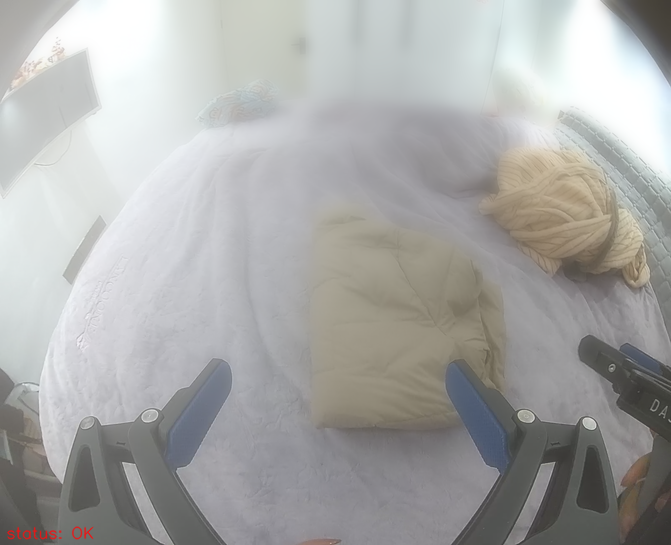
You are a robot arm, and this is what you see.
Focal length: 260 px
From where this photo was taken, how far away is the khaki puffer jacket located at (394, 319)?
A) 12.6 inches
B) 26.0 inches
A
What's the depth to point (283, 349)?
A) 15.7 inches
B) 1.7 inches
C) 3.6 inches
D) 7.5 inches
A
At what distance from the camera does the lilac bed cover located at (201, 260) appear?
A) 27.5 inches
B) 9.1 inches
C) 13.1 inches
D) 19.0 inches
D
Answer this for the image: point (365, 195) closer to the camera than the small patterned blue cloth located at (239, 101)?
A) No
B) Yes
B
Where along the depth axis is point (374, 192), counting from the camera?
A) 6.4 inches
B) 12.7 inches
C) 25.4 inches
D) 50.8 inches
C
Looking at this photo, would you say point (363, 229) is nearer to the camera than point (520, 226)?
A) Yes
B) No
A
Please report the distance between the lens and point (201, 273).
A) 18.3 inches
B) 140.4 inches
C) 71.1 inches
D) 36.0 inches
A
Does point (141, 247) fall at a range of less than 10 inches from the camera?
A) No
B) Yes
A
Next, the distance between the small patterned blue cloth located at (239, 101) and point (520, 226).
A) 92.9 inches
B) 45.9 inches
B
